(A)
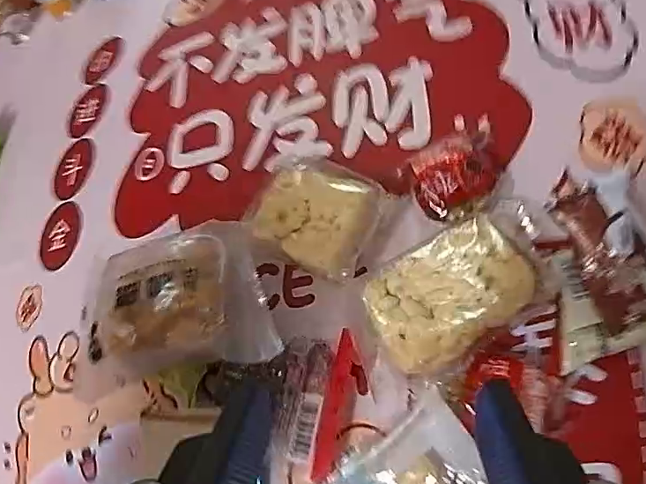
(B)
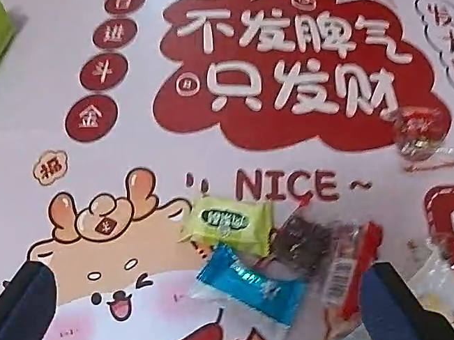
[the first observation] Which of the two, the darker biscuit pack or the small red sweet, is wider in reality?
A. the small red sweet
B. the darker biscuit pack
B. the darker biscuit pack
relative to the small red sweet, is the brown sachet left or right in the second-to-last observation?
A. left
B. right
B. right
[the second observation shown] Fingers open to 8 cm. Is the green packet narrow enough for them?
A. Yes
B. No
A. Yes
